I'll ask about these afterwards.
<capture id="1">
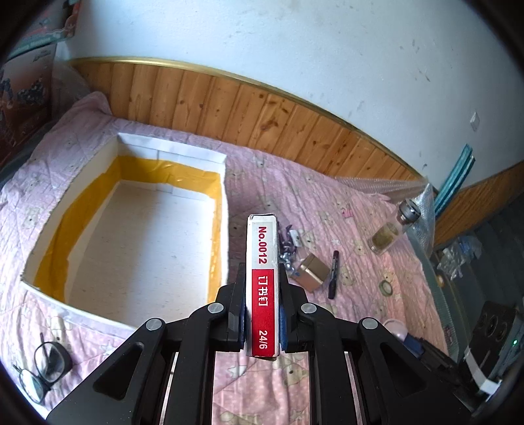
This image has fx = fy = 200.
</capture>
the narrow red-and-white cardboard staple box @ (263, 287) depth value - 84 millimeters
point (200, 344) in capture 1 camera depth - 57 millimeters
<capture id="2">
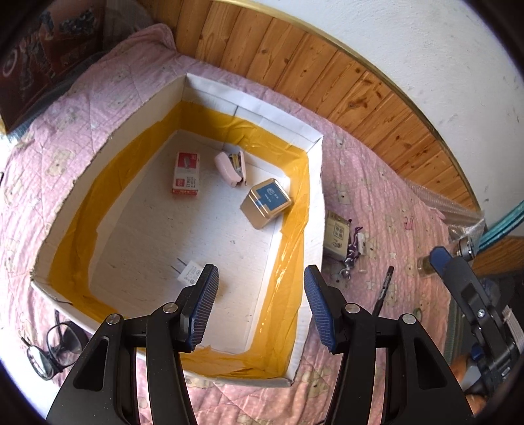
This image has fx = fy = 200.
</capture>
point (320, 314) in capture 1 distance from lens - 73 millimeters
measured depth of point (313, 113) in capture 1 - 586 millimeters
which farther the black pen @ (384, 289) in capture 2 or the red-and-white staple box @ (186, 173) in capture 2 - the black pen
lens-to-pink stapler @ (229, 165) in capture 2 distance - 300 millimeters
